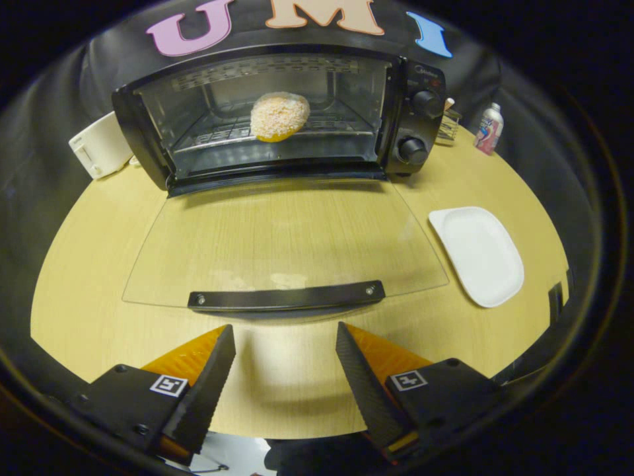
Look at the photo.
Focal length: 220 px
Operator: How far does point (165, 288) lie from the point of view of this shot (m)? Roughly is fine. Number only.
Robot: 0.17
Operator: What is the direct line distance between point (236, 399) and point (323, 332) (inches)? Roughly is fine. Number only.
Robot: 4
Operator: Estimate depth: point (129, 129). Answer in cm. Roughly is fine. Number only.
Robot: 13
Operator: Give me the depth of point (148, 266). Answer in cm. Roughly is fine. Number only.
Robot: 18
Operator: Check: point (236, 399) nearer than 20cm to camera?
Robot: yes
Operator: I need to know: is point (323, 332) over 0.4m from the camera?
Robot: no
